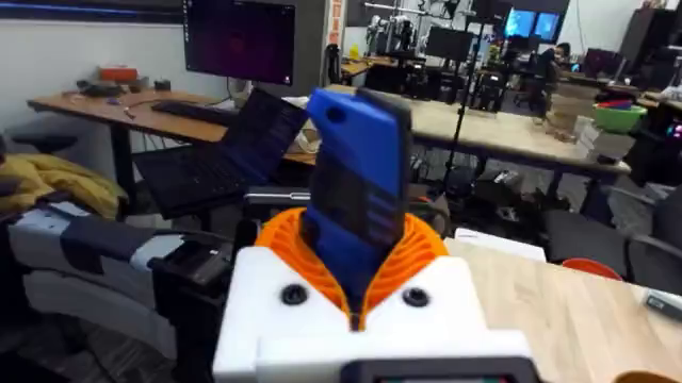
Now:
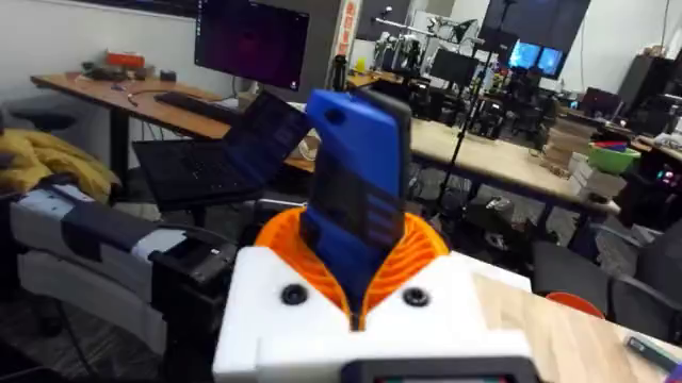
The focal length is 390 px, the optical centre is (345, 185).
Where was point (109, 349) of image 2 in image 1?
[136, 359]
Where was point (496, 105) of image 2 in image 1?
[494, 77]
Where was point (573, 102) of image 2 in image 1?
[574, 65]
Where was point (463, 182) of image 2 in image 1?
[468, 158]
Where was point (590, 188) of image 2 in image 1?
[598, 151]
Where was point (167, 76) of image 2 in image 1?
[161, 85]
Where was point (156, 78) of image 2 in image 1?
[150, 88]
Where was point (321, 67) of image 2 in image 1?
[314, 60]
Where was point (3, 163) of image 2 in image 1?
[9, 188]
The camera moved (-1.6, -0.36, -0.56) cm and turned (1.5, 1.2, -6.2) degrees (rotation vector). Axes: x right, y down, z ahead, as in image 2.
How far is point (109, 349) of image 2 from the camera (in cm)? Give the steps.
In image 1: (136, 359)
Lens distortion: small
Without the rotation = (136, 359) rotated by (-1.5, -1.2, 6.2) degrees = (104, 349)
Shift in x = 104 - 109 = -5 px, too small to triangulate
Depth ≈ 143.7 cm
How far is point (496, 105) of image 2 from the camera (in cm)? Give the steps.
In image 1: (494, 77)
Lens distortion: small
Without the rotation = (494, 77) rotated by (-1.5, -1.2, 6.2) degrees = (494, 105)
Shift in x = 494 - 496 = -2 px, too small to triangulate
Depth ≈ 244.6 cm
